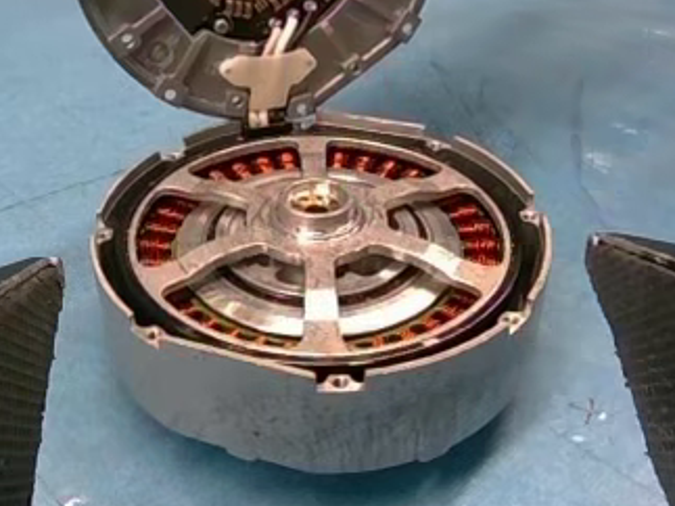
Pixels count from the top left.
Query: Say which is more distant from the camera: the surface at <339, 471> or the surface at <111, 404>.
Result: The surface at <111, 404>
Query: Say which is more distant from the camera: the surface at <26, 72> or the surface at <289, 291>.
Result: The surface at <26, 72>
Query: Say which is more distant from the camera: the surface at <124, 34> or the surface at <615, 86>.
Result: The surface at <615, 86>
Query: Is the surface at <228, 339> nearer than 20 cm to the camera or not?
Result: Yes
